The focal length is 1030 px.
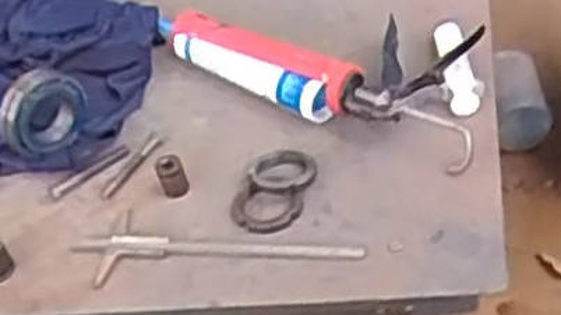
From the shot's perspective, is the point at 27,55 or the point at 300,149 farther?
the point at 27,55

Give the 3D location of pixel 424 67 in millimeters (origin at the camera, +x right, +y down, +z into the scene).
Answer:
(162, -101, 1151)

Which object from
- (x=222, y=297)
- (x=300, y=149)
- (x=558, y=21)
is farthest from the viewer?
(x=558, y=21)

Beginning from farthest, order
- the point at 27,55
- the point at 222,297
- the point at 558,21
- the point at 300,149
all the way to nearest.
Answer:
1. the point at 558,21
2. the point at 27,55
3. the point at 300,149
4. the point at 222,297

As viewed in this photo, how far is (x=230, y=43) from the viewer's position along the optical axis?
1.156 m

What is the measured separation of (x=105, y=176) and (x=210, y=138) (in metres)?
0.117

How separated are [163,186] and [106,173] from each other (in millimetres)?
78

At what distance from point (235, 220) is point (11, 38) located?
348 mm

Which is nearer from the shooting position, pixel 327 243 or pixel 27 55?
pixel 327 243

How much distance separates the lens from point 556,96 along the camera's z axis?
4.291 ft

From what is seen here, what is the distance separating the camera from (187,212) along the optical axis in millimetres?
1047

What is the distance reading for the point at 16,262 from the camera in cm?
102.1

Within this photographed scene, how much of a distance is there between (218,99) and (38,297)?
305 millimetres

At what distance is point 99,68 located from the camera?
1.189m

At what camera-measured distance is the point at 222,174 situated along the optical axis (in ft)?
3.493

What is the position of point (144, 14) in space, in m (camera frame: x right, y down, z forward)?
(-0.162, -0.171, 1.267)

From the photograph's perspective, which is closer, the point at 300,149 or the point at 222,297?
the point at 222,297

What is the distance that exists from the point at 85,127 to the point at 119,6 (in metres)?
0.190

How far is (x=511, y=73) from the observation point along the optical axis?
1198 millimetres

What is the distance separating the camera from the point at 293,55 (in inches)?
44.09

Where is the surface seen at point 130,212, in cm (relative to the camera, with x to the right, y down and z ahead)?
(-15.1, 5.6, 105.8)

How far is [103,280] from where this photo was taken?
0.993m

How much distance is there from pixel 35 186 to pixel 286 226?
11.02 inches
